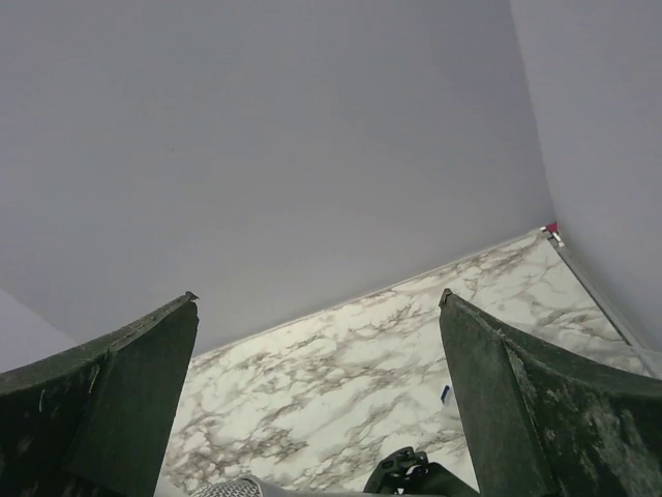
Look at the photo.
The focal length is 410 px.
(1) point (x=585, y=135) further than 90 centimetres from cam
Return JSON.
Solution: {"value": false}
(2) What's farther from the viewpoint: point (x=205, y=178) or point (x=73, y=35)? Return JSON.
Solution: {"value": "point (x=205, y=178)"}
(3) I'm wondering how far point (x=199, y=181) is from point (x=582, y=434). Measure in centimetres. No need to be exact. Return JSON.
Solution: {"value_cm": 82}
